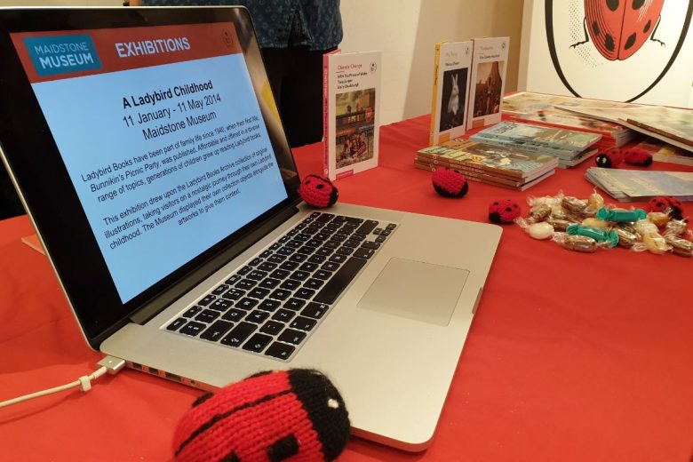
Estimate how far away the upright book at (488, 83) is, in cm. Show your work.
Edge pixels: (491, 37), (484, 126)
Physical size: about 22.5 cm
Apparent size = sqrt((491 - 484)^2 + (126 - 37)^2) = 89 px
Focal length: about 500 px
Distance = focal length * physical size / apparent size = 500 * 22.5 / 89 = 126.4 cm
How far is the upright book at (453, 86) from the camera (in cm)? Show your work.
Edge pixels: (454, 42), (447, 140)
Physical size: about 22.2 cm
Apparent size = sqrt((454 - 447)^2 + (140 - 42)^2) = 98 px
Distance = focal length * physical size / apparent size = 500 * 22.2 / 98 = 113.3 cm
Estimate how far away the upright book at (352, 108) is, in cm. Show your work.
Edge pixels: (352, 52), (350, 175)
Physical size: about 22.8 cm
Apparent size = sqrt((352 - 350)^2 + (175 - 52)^2) = 123 px
Distance = focal length * physical size / apparent size = 500 * 22.8 / 123 = 92.7 cm
